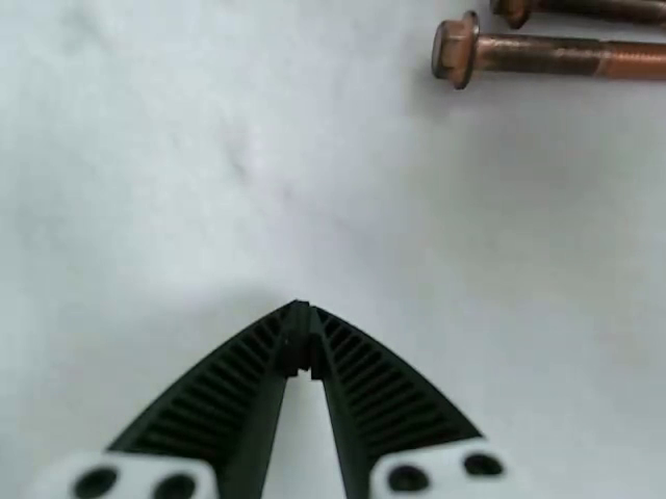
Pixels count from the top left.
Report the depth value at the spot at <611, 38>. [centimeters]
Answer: 13.8 centimeters
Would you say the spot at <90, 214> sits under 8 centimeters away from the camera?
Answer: no
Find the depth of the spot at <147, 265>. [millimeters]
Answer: 141 millimeters
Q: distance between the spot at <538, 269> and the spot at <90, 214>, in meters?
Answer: 0.133 meters
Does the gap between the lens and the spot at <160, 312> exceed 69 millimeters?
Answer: yes
